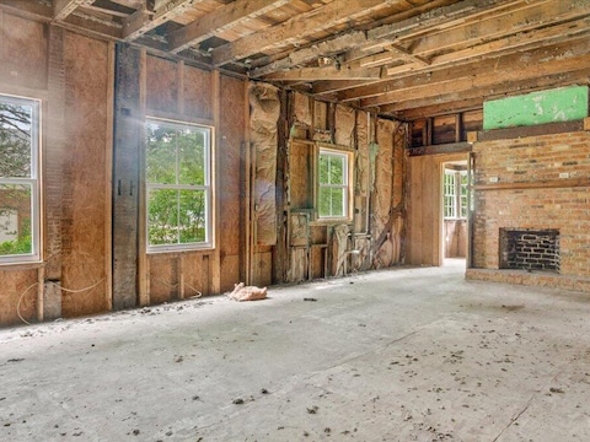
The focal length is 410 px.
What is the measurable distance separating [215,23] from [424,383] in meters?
3.90

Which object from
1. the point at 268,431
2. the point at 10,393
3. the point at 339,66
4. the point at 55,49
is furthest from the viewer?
the point at 339,66

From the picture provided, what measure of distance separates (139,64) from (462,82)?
176 inches

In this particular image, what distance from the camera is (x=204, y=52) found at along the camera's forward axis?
5.27 m

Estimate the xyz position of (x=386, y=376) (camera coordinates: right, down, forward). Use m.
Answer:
(0.61, 1.03, 2.65)

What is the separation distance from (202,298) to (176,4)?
10.9 feet

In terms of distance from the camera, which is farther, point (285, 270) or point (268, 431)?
point (285, 270)

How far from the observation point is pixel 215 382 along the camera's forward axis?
2.64m

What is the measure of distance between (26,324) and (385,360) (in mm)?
3452

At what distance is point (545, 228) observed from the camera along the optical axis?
587 centimetres

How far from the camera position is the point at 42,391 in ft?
8.46

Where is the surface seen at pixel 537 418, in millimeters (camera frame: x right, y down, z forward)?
(1276, 1036, 2043)

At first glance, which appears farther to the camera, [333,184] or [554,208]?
[333,184]

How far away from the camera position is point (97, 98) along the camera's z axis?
14.9 ft

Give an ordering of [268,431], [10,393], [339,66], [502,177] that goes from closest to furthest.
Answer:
[268,431] < [10,393] < [339,66] < [502,177]

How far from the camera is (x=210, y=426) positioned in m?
2.09

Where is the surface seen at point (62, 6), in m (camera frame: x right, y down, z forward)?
(-2.17, -2.01, 3.96)

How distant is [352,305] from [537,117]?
4178mm

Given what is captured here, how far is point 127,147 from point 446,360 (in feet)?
13.1

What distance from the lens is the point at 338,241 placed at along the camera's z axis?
7.08 m

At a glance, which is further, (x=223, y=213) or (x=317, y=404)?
(x=223, y=213)

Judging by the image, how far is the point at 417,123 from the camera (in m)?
8.41

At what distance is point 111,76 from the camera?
15.2ft
